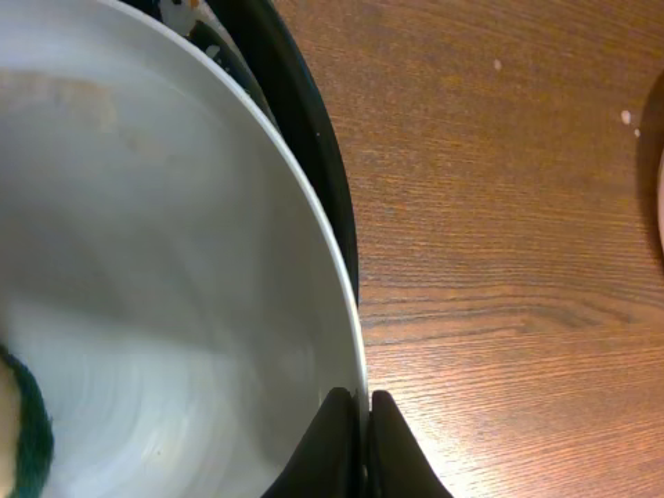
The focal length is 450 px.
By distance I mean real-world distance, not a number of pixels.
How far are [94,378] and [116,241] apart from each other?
0.037 metres

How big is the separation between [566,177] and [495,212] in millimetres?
61

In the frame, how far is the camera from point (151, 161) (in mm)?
112

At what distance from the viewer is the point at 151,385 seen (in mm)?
121

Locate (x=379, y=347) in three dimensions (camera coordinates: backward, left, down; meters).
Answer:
(-0.218, -0.024, 0.048)

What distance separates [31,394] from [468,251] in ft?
0.640

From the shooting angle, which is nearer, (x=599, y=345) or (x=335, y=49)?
(x=335, y=49)

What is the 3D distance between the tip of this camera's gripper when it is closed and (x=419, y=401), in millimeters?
143

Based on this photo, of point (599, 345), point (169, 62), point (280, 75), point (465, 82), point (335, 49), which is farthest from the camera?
point (599, 345)

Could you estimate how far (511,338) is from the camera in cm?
24.8

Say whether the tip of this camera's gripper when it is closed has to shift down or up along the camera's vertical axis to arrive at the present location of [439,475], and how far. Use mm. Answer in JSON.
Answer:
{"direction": "down", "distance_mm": 83}

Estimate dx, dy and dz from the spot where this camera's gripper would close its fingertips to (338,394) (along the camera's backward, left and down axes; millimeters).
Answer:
(6, 4, -6)

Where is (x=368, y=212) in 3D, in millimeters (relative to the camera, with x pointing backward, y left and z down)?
(-216, -18, -18)

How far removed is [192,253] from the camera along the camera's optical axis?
0.115 m

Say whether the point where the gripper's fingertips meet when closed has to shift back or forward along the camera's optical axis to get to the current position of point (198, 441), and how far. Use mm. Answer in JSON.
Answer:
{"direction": "forward", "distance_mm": 25}

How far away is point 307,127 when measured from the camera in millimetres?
186

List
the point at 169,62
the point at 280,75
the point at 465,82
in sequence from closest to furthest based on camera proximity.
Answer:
1. the point at 169,62
2. the point at 280,75
3. the point at 465,82

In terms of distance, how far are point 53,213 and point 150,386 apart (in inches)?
2.01

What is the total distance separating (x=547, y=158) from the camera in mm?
260

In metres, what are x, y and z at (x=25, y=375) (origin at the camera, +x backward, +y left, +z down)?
(-0.125, 0.082, 0.034)

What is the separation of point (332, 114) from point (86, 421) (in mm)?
154

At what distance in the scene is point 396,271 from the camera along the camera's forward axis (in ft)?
0.725

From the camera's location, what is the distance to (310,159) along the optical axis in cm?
19.0

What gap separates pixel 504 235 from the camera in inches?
9.73

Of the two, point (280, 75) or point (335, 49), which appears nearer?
point (280, 75)

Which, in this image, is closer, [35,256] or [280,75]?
[35,256]

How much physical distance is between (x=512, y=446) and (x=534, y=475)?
2.6cm
